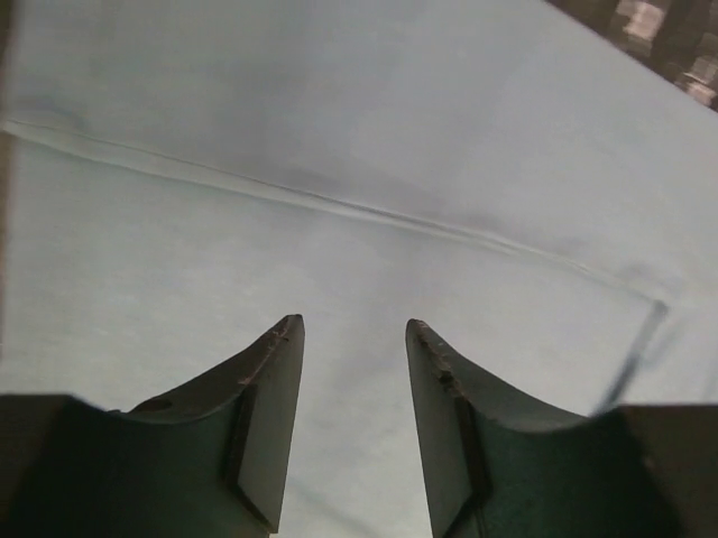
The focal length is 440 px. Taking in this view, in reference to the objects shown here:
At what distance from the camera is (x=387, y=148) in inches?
8.43

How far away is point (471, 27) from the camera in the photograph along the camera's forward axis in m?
0.20

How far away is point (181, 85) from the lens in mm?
176

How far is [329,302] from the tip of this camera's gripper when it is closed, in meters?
0.09

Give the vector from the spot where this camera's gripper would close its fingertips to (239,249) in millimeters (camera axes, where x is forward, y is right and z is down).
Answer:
(60, -56, -31)

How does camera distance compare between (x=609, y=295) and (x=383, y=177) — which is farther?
(x=609, y=295)

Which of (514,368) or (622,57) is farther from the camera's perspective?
(514,368)

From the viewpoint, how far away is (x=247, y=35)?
177 millimetres

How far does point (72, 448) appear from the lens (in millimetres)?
37

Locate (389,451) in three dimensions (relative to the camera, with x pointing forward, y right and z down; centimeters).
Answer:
(29.8, 2.0, 12.2)

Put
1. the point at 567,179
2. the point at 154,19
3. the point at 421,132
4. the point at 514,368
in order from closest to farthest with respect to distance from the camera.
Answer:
the point at 154,19 → the point at 421,132 → the point at 567,179 → the point at 514,368

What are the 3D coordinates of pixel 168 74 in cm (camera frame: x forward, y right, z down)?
(17.3, -7.7, -7.9)

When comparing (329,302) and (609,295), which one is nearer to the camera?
(329,302)

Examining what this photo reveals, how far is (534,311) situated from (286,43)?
0.22 metres

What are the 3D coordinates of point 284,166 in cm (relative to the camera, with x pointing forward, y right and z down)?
(20.1, -3.5, -4.9)

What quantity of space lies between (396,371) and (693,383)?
0.30 metres

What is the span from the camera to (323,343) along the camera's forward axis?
245 millimetres

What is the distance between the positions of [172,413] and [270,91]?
156 millimetres

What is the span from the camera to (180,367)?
22.3 cm

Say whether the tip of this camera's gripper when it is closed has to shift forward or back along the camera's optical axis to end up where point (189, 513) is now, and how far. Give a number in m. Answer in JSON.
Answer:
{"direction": "back", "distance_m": 0.089}

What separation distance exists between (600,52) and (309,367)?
0.23 meters

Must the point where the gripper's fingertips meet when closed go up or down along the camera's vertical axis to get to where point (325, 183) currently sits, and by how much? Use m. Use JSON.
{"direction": "up", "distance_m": 0.063}

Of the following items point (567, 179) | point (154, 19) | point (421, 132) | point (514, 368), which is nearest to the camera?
point (154, 19)

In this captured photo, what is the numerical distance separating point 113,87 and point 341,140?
9.5cm

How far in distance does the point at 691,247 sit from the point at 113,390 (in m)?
0.39

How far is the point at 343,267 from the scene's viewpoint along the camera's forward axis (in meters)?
0.23

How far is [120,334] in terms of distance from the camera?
207 millimetres
